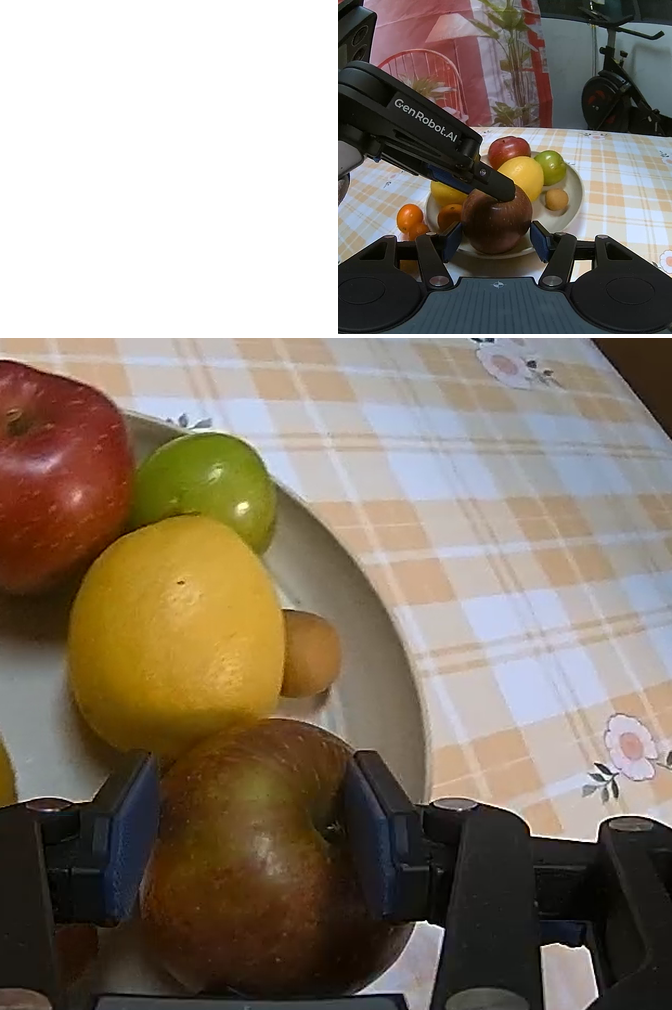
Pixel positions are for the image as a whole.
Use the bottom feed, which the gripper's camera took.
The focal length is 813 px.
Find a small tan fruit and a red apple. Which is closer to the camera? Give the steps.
Small tan fruit: pixel (309, 651), depth ≈ 23.4 cm
Red apple: pixel (22, 491), depth ≈ 19.2 cm
Compare the depths: 19.2 < 23.4
Closer: red apple
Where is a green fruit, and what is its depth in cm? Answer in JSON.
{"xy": [203, 483], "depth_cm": 22.7}
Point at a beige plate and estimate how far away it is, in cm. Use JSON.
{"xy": [372, 625], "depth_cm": 25.1}
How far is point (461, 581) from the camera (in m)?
0.31
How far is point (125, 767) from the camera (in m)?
0.13
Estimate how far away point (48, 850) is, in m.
0.10
